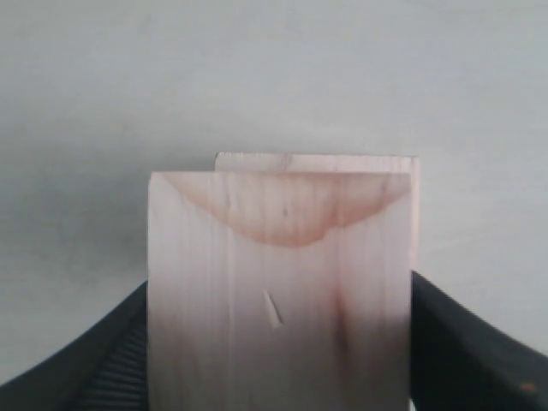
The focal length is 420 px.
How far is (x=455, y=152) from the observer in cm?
22.9

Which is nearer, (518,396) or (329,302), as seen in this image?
(518,396)

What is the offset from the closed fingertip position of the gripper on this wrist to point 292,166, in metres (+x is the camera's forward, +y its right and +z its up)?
(0.044, 0.006, 0.042)

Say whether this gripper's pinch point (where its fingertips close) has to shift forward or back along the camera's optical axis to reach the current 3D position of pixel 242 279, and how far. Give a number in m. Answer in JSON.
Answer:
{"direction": "back", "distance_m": 0.030}

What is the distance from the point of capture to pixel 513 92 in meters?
0.22

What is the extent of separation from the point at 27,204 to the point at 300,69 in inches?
7.66

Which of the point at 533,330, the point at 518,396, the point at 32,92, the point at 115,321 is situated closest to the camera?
the point at 518,396

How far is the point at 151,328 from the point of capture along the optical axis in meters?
0.09

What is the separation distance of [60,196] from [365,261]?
0.24 meters

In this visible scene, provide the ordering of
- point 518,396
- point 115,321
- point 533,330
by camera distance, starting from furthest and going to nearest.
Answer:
1. point 533,330
2. point 115,321
3. point 518,396

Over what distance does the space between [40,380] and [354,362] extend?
0.190ft

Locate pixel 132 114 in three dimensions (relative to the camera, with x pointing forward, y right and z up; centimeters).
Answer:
(26.1, -8.6, 4.6)

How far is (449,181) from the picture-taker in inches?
9.04

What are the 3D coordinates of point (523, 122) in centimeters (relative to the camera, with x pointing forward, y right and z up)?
(22.2, 13.1, 3.4)

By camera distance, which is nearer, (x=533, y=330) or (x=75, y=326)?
(x=533, y=330)

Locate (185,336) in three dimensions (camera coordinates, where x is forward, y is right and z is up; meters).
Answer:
(0.088, -0.018, -0.031)

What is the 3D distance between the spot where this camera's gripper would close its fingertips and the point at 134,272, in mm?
171

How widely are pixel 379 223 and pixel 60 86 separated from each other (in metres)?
0.25

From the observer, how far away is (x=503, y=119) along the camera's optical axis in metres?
0.22

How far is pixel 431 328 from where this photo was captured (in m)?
0.09

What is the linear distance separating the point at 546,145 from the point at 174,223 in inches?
8.25

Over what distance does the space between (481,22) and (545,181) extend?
0.292 ft

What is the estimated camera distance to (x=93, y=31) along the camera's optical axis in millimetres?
263

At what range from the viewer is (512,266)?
0.23 metres

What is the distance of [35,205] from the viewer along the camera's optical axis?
275mm

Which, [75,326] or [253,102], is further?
[75,326]

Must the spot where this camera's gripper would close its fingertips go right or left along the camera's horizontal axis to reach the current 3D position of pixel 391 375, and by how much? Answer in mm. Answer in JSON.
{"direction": "right", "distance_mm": 18}
